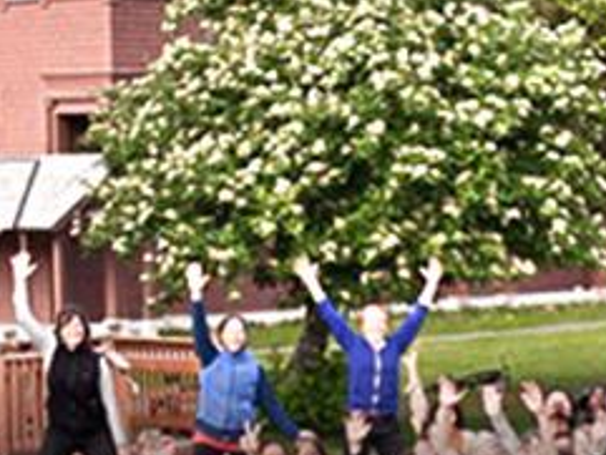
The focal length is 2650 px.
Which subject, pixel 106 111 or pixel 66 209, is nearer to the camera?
pixel 106 111

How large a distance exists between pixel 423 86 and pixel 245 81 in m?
1.66

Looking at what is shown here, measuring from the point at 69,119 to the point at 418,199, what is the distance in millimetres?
15304

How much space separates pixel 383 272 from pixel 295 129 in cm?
144

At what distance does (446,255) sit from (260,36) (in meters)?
2.85

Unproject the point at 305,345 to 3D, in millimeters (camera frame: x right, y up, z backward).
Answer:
(22, -1095, -24588)

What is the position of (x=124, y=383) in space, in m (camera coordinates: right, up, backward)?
(-1.60, -1.40, -23.68)

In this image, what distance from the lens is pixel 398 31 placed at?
23.3m

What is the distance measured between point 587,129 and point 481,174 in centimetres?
217

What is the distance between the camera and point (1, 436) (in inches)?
886

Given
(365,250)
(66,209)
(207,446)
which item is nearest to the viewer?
(207,446)

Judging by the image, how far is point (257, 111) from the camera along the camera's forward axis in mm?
23109

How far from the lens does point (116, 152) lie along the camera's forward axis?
79.0ft

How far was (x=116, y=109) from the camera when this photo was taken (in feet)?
81.1

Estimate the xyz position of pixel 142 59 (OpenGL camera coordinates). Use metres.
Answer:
(-2.21, 2.31, -36.28)

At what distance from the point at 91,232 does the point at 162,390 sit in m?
1.63

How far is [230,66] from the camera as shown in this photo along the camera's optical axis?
77.1ft

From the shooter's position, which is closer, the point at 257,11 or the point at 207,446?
the point at 207,446

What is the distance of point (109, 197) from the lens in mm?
23901

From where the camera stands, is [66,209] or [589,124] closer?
[589,124]

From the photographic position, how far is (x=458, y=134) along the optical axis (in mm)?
22914

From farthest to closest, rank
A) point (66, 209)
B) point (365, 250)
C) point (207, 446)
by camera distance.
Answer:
point (66, 209) → point (365, 250) → point (207, 446)

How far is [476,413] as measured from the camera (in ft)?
82.6
